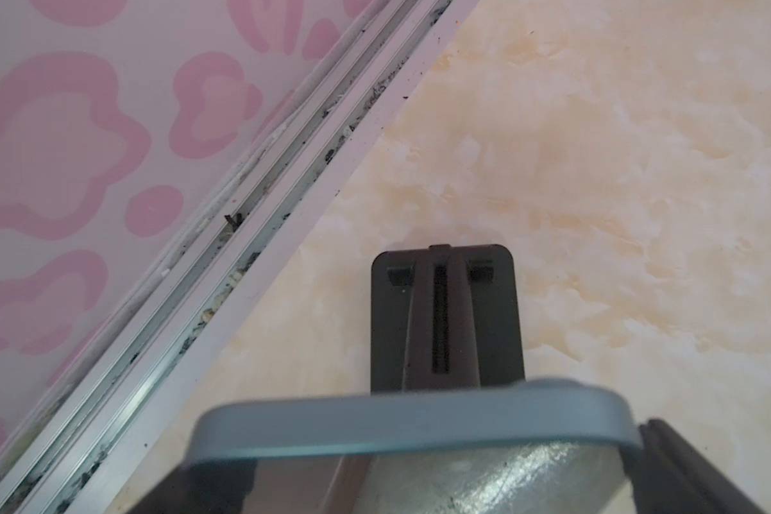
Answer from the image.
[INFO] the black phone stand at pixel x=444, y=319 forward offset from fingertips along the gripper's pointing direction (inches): 2.6
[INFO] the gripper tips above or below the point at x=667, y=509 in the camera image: above
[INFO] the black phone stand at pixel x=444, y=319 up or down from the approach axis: down
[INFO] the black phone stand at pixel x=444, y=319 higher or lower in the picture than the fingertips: higher
